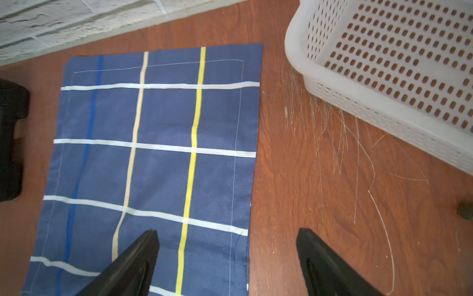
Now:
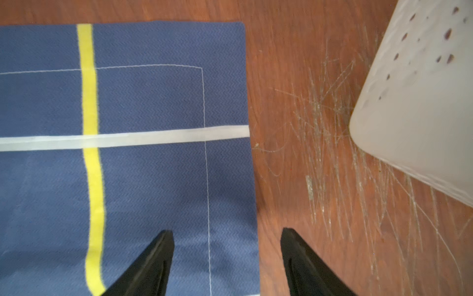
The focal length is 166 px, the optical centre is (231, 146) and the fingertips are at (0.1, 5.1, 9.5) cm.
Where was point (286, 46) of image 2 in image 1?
[280, 52]
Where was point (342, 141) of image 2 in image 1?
[304, 92]
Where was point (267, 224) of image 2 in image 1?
[263, 125]
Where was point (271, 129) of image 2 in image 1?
[270, 85]
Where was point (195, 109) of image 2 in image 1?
[238, 75]
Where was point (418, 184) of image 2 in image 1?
[347, 115]
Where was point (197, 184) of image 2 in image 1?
[236, 104]
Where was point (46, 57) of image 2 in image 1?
[190, 58]
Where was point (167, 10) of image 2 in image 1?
[232, 40]
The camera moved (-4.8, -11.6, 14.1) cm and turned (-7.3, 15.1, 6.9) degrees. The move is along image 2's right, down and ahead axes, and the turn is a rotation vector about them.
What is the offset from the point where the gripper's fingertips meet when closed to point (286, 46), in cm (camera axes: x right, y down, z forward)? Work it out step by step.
In image 1: (280, 52)
Lens distortion: small
Corrected for the turn = (280, 52) rotated by (7.3, -15.1, -6.9) degrees = (224, 23)
Parallax in x = 224 - 286 = -62 px
Pixels from centre = 224 - 231 = -7 px
Depth = (focal length * move right - pixels from centre * move ahead) / parallax = (166 * (-4.8) - (-7) * 14.1) / (-62) = (-796.8 - (-98.7)) / (-62) = -698.1 / (-62) = 11.3 cm
Right of the camera ≈ 3.8 cm
Down from the camera ≈ -6.4 cm
Offset = (right, down, depth) - fingertips = (3.8, -6.4, 11.3) - (0.1, 5.1, 9.5) = (3.7, -11.5, 1.8) cm
Between the fingers? no
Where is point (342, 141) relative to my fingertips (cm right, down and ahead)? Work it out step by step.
In image 1: (304, 92)
Lens distortion: small
Corrected for the turn = (304, 92) rotated by (7.3, -15.1, -6.9) degrees = (251, 67)
Parallax in x = 251 - 342 = -91 px
Pixels from centre = 251 - 231 = 20 px
Depth = (focal length * move right - pixels from centre * move ahead) / parallax = (166 * (-4.8) - 20 * 14.1) / (-91) = (-796.8 - 282) / (-91) = -1078.8 / (-91) = 11.9 cm
Right of the camera = (x - centre x) * depth / focal length = (342 - 231) * 11.9 / 166 = 8.0 cm
Down from the camera = (y - centre y) * depth / focal length = (141 - 146) * 11.9 / 166 = -0.4 cm
Offset = (right, down, depth) - fingertips = (8.0, -0.4, 11.9) - (0.1, 5.1, 9.5) = (7.9, -5.5, 2.4) cm
Between the fingers? no
